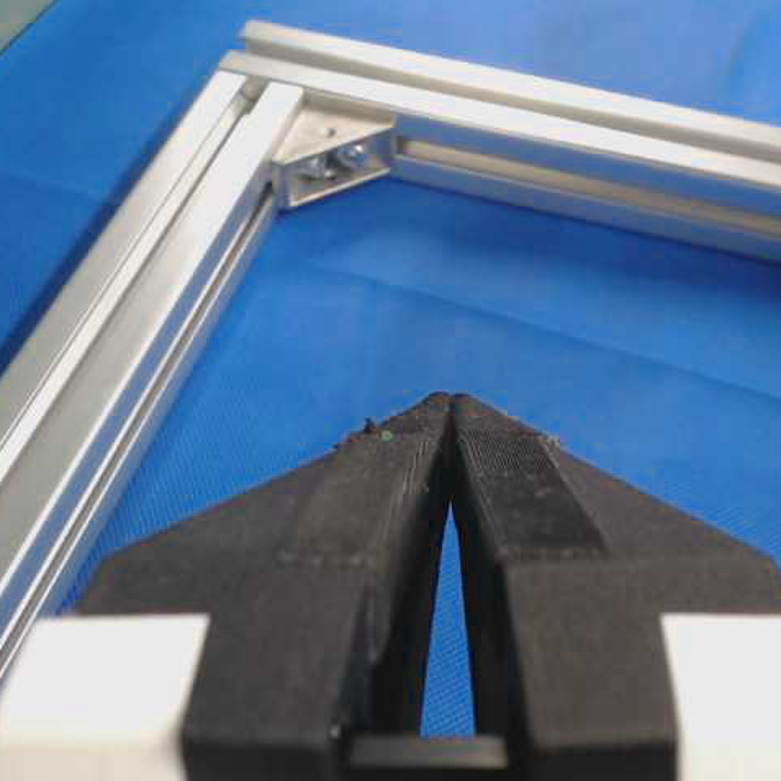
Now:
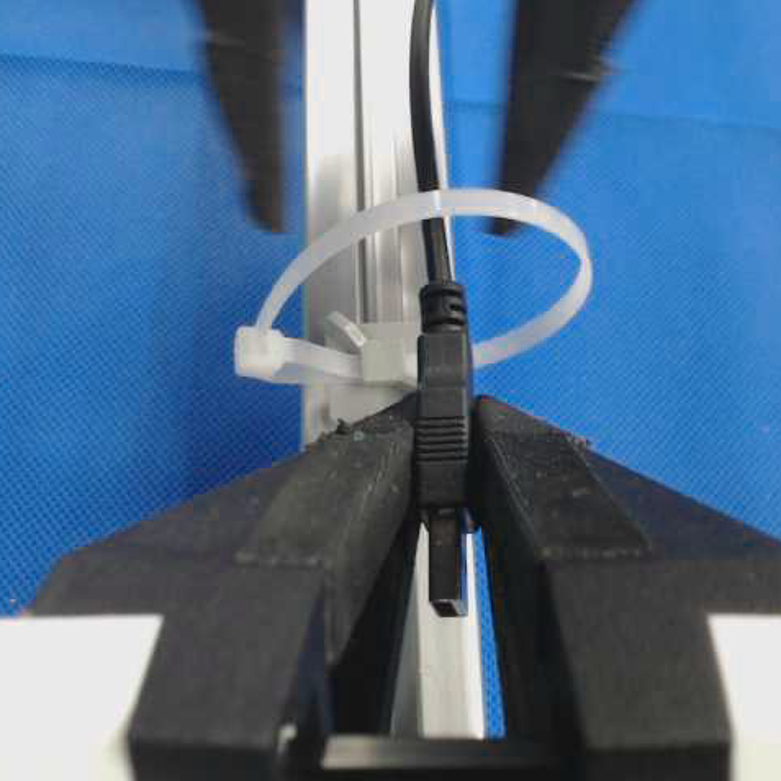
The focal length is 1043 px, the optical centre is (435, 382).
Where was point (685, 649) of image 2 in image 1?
on the gripper
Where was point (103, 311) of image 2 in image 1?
out of view
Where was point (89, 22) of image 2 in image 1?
out of view
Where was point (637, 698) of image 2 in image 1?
on the gripper
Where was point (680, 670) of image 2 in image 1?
on the gripper
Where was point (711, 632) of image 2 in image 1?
on the gripper
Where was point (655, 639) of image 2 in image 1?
on the gripper
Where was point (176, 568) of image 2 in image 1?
on the gripper
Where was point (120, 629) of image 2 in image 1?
on the gripper
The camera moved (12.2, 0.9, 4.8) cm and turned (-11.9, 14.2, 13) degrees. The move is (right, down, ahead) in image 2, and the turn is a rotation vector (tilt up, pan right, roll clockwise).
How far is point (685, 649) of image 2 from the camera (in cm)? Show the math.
Same point in image 1: it moves with the camera, so can't triangulate
Estimated depth ≈ 6.7 cm
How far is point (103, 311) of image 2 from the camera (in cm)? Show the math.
Same point in image 1: out of view, so can't triangulate
Estimated depth ≈ 21.8 cm
